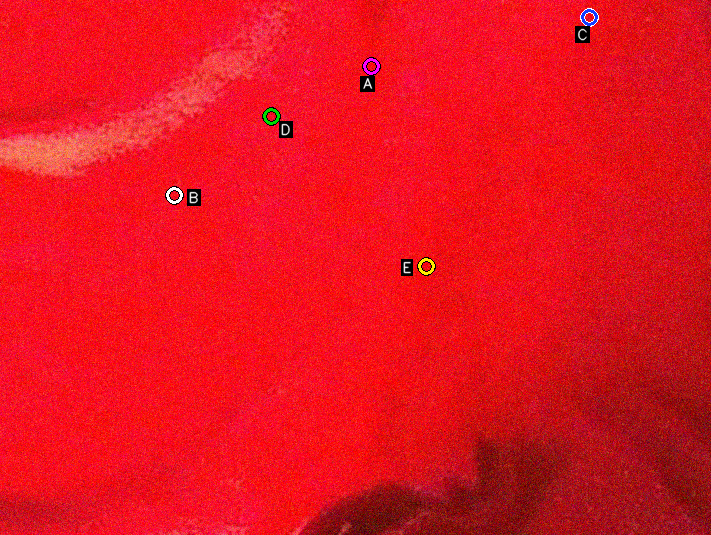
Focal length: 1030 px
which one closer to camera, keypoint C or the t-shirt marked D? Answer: keypoint C
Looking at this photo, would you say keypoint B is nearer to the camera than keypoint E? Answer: No.
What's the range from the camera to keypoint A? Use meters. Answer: 0.314
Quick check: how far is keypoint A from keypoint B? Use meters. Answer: 0.090
